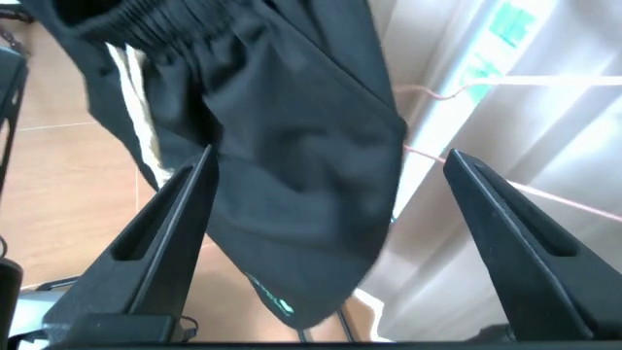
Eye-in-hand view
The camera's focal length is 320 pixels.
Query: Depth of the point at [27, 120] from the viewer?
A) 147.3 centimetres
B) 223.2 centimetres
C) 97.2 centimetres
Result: A) 147.3 centimetres
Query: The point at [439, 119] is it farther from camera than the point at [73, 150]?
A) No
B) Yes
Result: A) No
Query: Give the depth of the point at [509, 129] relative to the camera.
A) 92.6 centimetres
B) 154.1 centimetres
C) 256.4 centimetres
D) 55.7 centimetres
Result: D) 55.7 centimetres
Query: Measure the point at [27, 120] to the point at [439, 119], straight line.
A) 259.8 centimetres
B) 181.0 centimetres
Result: B) 181.0 centimetres
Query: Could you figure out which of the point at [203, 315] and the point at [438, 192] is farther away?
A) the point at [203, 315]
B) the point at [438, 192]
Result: A) the point at [203, 315]
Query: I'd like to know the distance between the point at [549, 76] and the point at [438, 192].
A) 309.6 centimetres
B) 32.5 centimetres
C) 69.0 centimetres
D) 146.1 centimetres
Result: B) 32.5 centimetres
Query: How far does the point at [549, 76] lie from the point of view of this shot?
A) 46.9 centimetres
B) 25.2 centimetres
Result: A) 46.9 centimetres
